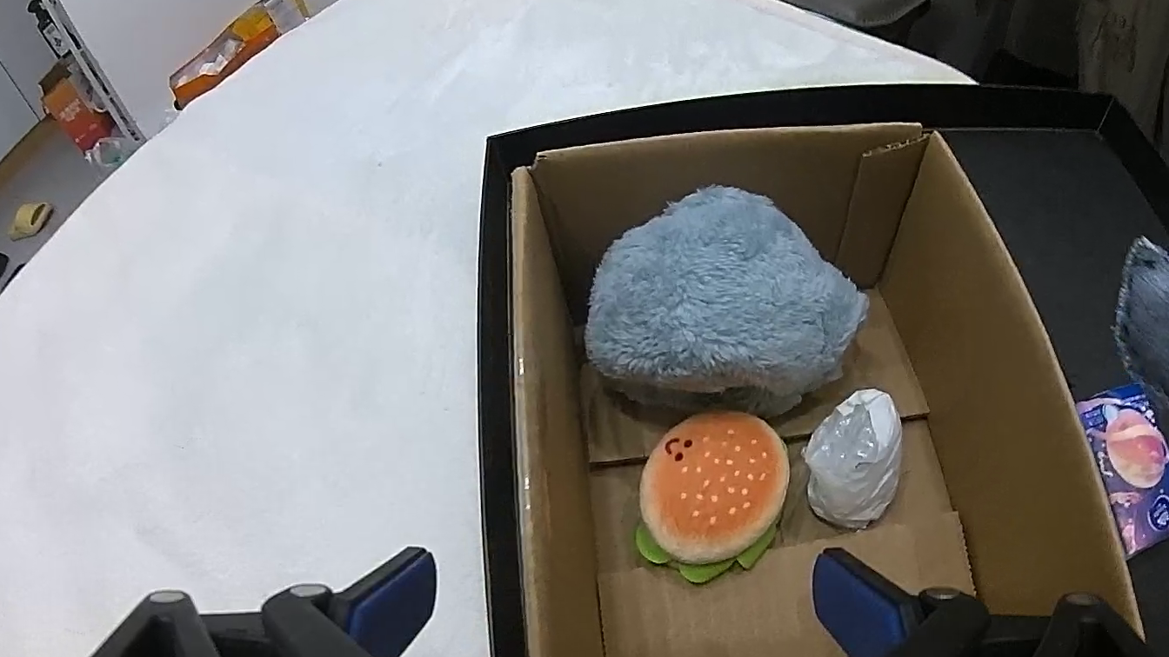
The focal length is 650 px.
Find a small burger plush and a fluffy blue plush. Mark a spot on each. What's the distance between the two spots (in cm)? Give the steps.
Small burger plush: at (714, 482), depth ≈ 21.5 cm
Fluffy blue plush: at (714, 301), depth ≈ 19.9 cm
Offset in the image plane ≈ 5.8 cm
Depth offset = 21.5 - 19.9 = 1.6 cm
Total distance = √(offset in the image plane² + depth offset²) = √(5.8² + 1.6²) = 6.0 cm
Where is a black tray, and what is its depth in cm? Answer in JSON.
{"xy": [1067, 176], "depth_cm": 31.9}
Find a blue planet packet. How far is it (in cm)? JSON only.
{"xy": [1139, 474], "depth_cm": 21.4}
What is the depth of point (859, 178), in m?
0.23
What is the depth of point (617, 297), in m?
0.21
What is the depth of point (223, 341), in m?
0.33
